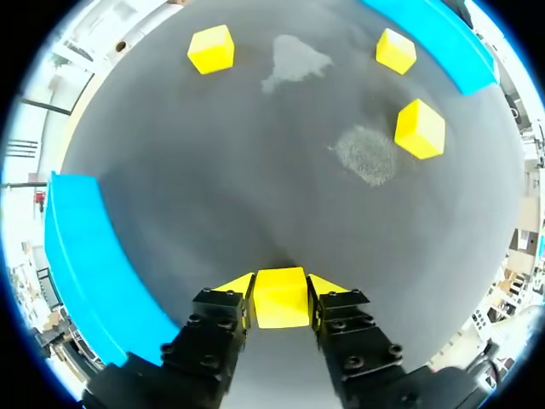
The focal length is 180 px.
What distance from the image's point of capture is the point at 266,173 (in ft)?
0.392

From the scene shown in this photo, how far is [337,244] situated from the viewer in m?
0.121

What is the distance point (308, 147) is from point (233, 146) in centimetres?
5.3

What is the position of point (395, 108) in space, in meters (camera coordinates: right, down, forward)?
(0.098, -0.085, 0.112)

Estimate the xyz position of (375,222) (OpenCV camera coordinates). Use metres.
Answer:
(0.070, 0.011, 0.119)

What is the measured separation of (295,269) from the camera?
0.116 meters

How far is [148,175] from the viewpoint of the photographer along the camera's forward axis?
12.2 cm

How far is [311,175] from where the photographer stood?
4.68 inches

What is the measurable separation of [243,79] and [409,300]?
0.245 meters

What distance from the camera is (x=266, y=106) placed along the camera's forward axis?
116mm

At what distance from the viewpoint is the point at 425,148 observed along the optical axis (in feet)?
0.314

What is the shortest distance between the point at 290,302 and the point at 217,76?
177 mm

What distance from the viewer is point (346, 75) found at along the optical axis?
4.41 inches

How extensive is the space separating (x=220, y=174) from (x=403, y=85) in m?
0.184
